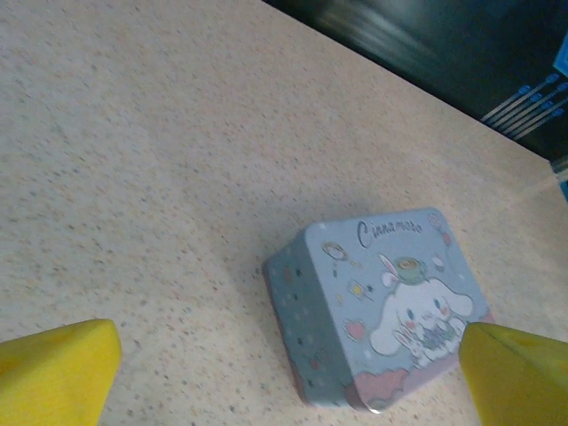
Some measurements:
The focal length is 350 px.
1. Would a ruler show the tin box at column 375, row 295 as wider than 30 centimetres? True or false?
false
2. How far away from the viewer does the tin box at column 375, row 295 sit? (Unit: centimeters)
25.0 centimetres
